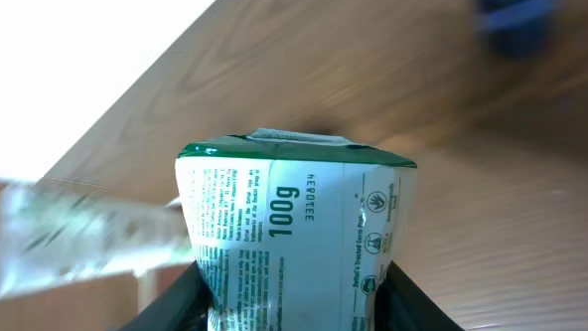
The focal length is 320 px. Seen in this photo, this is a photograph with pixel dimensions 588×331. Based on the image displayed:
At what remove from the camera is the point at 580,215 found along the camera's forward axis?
0.195 metres

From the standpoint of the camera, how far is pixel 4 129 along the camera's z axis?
692mm

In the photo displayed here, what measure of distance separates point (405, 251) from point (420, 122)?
0.106 m

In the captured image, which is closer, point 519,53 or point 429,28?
point 519,53

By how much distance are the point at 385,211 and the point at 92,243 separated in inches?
10.39

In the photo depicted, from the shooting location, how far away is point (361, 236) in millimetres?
68

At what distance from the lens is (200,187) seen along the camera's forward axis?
6.9cm

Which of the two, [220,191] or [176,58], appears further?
[176,58]

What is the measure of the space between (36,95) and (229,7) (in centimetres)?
44.0

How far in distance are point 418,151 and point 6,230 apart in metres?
0.312

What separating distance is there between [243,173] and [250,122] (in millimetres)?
333

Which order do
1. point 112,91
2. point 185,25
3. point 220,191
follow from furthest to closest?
point 112,91
point 185,25
point 220,191

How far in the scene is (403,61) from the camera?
28.3 cm

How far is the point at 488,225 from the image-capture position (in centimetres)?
22.4

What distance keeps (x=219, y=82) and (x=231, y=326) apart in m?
0.414

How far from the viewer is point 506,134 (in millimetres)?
226

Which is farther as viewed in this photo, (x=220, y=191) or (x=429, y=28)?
(x=429, y=28)

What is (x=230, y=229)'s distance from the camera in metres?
0.069

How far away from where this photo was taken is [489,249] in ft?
0.726

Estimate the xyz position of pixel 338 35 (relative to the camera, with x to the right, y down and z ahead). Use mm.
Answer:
(46, -135, 333)

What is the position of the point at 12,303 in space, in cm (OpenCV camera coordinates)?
(-74.6, 36.6, 85.2)

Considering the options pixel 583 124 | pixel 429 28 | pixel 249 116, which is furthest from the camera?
pixel 249 116

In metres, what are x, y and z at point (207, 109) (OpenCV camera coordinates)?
(-0.123, -0.079, 0.455)
